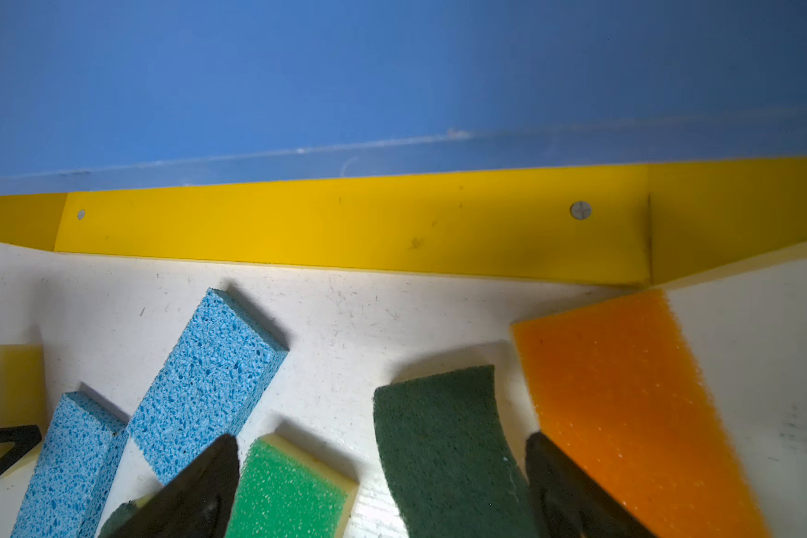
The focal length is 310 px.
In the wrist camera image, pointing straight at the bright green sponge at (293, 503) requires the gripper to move down.
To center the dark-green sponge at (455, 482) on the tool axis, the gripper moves 37 mm right and 65 mm down.
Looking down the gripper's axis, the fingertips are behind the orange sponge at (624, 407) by 35 mm.
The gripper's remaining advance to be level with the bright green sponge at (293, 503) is 42 mm.
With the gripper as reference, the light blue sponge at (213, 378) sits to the left.
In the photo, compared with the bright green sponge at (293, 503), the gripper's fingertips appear higher.
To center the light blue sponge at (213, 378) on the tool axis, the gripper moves 116 mm left and 73 mm down.
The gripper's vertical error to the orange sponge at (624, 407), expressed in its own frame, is 26 mm down.
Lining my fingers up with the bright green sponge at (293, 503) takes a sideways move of 50 mm left.
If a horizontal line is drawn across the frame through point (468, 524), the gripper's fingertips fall above it.
